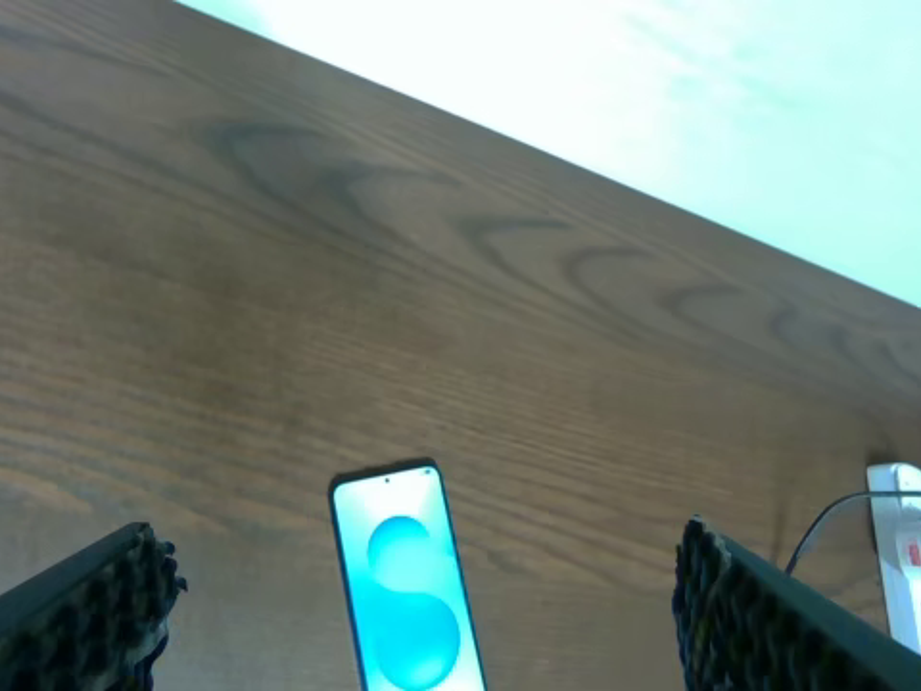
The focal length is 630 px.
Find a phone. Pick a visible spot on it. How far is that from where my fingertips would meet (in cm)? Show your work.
Where the fingertips would meet: pixel (424, 566), depth ≈ 9.5 cm
Phone: pixel (415, 636), depth ≈ 37.4 cm
Ahead = object depth − fingertip depth = 37.4 − 9.5 = 27.9 cm
Right of the fingertips ≈ -0.8 cm
Down from the fingertips ≈ 14.1 cm
Distance = √(ahead² + right² + down²) = √(27.9² + (-0.8)² + 14.1²) = 31.3 cm
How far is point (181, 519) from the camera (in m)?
0.349
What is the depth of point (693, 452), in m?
0.516
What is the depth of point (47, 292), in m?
0.356
